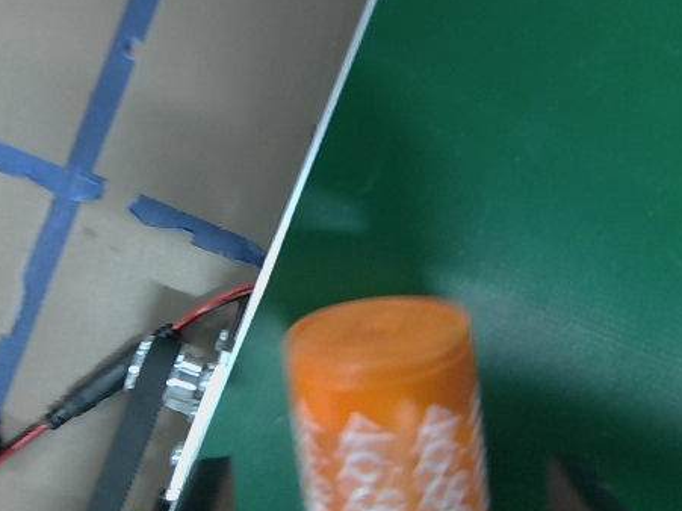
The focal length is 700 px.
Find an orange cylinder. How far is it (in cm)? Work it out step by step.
Location: (390, 445)
Endpoints: (300, 459), (482, 441)
Apparent size = √((482 - 300)² + (459 - 441)²) = 183 px
Physical size ≈ 4.5 cm
Distance from the camera = focal length · physical size / apparent size = 700 · 4.5 / 183 = 17.2 cm
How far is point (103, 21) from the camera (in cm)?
27.0
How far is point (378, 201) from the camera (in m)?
0.203
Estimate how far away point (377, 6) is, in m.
0.199
